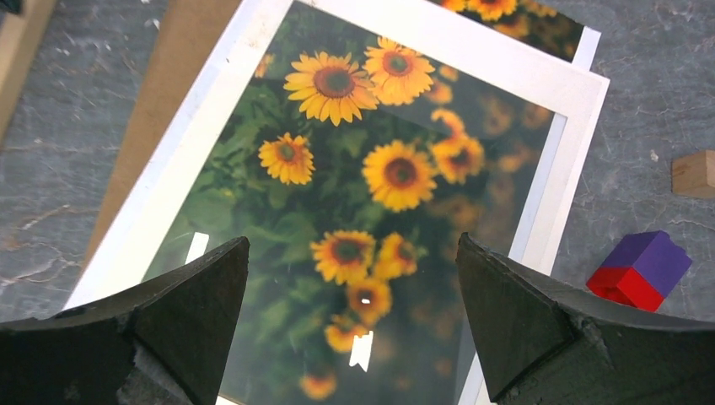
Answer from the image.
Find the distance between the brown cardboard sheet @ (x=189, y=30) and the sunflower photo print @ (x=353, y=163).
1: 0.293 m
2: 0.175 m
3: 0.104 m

2

